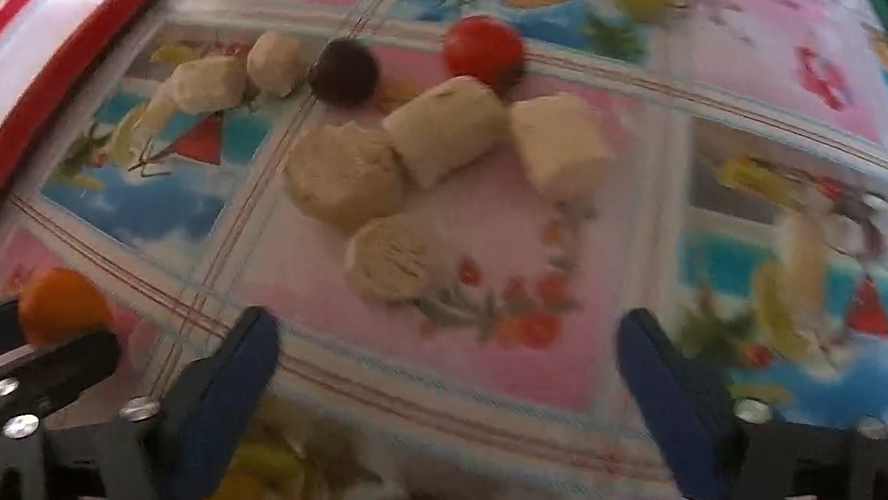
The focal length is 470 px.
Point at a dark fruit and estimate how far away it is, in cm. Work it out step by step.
Position in the image: (343, 76)
Edge pixels: (329, 104), (362, 45)
Span in the image = sqrt((362 - 329)^2 + (104 - 45)^2) = 68 px
Physical span ≈ 2.6 cm
Depth = focal length * physical span / span in the image = 470 * 2.6 / 68 = 18.0 cm
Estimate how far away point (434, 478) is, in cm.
11.5
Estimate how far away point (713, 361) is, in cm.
12.5
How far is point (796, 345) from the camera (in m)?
0.12
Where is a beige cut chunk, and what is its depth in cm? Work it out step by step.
Position in the image: (450, 125)
Edge pixels: (400, 156), (496, 97)
Span in the image = sqrt((496 - 400)^2 + (156 - 97)^2) = 113 px
Physical span ≈ 3.6 cm
Depth = focal length * physical span / span in the image = 470 * 3.6 / 113 = 15.0 cm
